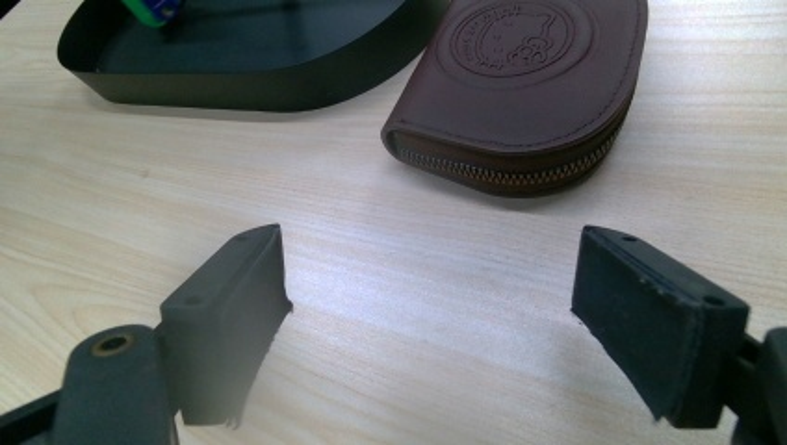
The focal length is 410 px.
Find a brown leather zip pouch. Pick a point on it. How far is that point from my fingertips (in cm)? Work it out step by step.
Where the fingertips would meet: pixel (424, 245), depth ~ 11.2 cm
Brown leather zip pouch: pixel (507, 117), depth ~ 14.3 cm
Ahead = object depth - fingertip depth = 14.3 - 11.2 = 3.1 cm
Right of the fingertips ~ 3.2 cm
Down from the fingertips ~ -4.4 cm
Total distance = sqrt(ahead**2 + right**2 + down**2) = sqrt(3.1**2 + 3.2**2 + (-4.4)**2) = 6.3 cm
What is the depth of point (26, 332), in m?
0.197
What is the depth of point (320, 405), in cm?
13.8
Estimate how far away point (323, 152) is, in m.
0.198
